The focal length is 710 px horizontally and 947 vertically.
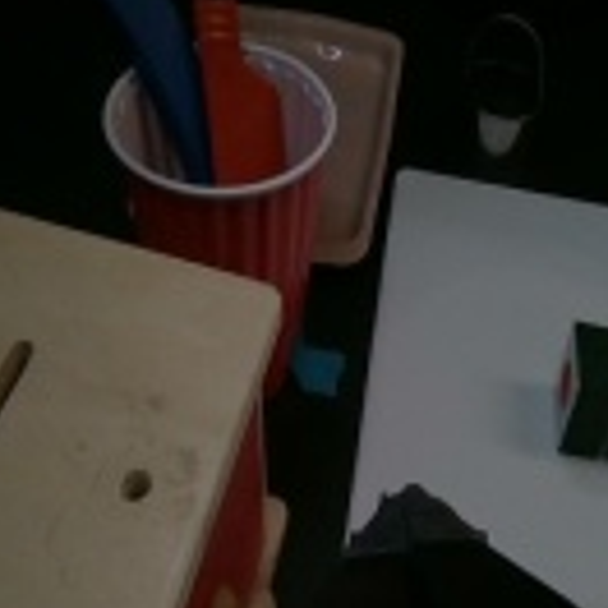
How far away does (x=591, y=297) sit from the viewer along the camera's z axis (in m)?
0.41

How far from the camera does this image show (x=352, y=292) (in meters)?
0.41

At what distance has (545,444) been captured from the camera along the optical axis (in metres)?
0.34

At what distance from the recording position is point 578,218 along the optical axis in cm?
44.9

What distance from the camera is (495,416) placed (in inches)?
13.93

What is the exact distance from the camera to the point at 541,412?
1.167 feet

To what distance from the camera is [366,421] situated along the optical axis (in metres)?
0.35

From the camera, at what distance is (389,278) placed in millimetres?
415

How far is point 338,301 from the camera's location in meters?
0.41
